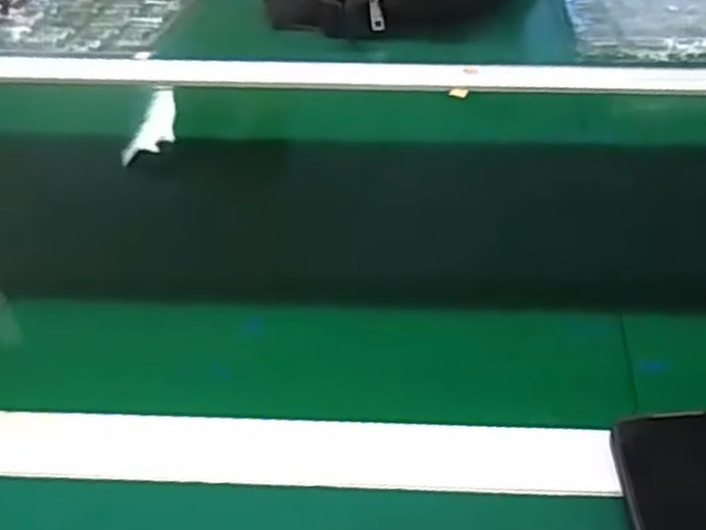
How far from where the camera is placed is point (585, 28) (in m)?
0.812

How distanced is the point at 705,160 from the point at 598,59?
0.301 metres

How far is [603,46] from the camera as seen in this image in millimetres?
770

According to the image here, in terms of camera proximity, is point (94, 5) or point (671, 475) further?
point (94, 5)

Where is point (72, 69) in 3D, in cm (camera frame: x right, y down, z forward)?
(-28.8, -20.5, 85.0)

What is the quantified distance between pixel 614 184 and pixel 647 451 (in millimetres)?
720

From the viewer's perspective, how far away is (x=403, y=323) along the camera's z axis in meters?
0.944

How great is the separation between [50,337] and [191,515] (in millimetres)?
465

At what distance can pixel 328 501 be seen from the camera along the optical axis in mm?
484

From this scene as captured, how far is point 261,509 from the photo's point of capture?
0.483m

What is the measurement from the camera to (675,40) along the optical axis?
74.7 centimetres

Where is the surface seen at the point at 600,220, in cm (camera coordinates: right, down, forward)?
(35.2, -6.2, 106.5)

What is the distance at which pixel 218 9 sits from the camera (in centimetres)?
92.2

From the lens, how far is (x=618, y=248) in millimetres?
1074

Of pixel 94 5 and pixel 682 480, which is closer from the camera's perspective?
pixel 682 480

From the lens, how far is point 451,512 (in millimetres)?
464

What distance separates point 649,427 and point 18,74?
73.9cm

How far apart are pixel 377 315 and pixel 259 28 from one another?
367 millimetres

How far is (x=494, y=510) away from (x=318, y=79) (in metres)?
0.507

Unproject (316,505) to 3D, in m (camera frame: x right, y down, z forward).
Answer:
(-0.020, 0.146, 0.484)
